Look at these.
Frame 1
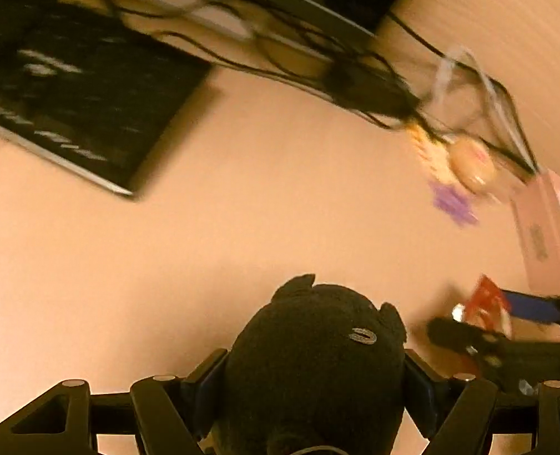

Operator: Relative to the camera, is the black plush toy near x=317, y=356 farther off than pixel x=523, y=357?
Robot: No
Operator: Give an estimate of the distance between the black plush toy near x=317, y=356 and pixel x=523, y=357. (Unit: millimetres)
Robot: 173
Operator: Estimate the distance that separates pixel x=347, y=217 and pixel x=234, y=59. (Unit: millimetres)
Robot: 210
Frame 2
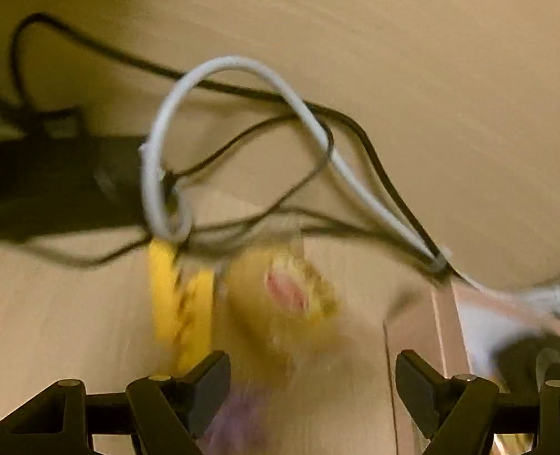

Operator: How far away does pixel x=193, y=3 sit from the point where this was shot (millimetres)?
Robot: 203
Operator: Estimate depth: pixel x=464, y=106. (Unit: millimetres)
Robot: 236
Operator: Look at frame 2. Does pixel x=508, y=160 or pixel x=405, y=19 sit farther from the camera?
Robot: pixel x=508, y=160
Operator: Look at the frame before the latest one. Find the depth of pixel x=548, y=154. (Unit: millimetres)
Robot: 493
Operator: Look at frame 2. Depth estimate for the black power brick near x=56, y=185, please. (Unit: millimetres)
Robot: 207
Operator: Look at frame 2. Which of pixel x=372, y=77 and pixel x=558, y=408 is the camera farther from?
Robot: pixel x=372, y=77
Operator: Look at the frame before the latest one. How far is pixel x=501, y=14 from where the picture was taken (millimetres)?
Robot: 385
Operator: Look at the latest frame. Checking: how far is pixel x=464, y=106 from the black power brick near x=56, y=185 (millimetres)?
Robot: 244
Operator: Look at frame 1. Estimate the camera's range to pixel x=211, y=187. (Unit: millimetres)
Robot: 301
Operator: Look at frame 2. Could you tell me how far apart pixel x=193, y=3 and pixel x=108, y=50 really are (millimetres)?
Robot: 61
